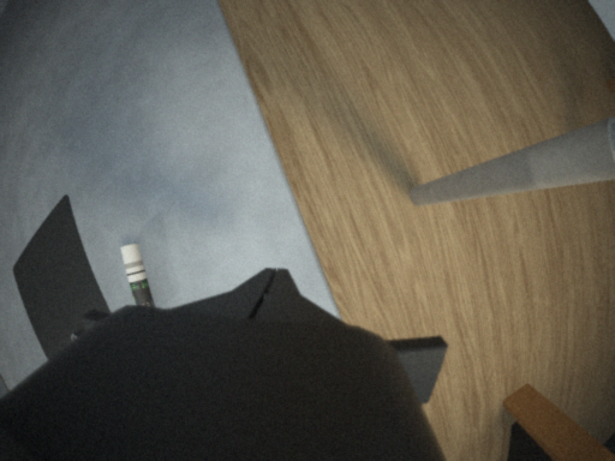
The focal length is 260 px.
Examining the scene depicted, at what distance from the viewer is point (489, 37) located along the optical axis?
3.322 ft

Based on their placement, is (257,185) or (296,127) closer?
(257,185)

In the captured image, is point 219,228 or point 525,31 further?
point 525,31

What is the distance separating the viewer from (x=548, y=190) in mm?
1032

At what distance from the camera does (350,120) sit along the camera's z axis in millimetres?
1074

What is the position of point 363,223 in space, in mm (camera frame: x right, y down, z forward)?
(235, -28, 1087)

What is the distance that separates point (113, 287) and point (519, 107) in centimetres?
178.0

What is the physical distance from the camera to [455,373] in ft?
3.576

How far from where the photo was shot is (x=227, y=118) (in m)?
0.203

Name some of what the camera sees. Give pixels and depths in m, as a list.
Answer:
- battery [137, 275]: 0.195 m

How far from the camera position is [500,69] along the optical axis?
1.020m

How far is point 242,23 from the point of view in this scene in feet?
3.532

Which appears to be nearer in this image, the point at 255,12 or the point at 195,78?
the point at 195,78

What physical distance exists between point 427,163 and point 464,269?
0.521 m

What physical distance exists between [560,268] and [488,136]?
36.42 inches

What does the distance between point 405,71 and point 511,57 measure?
826mm

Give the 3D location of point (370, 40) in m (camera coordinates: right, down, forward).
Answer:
(0.317, -0.957, 1.053)

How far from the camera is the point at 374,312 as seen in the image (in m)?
1.098
